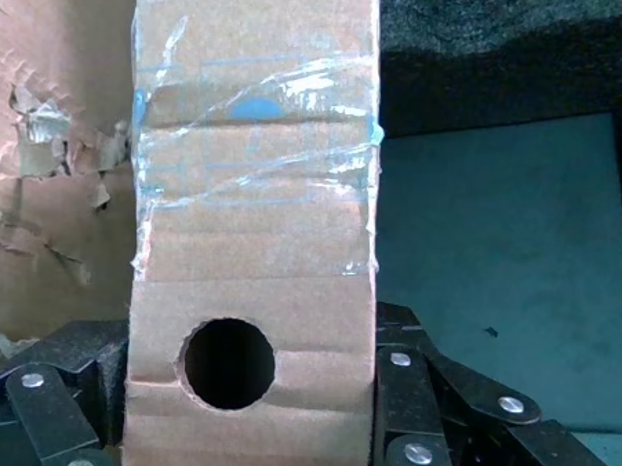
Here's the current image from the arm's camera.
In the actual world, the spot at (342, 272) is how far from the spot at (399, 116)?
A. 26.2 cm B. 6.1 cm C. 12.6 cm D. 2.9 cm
A
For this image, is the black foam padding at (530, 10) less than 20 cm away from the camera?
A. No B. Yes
A
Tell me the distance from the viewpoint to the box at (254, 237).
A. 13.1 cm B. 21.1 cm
A
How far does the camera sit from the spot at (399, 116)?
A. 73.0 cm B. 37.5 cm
B
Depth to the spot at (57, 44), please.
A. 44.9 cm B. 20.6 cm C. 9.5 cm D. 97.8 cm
B
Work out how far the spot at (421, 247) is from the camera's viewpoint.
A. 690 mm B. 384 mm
B
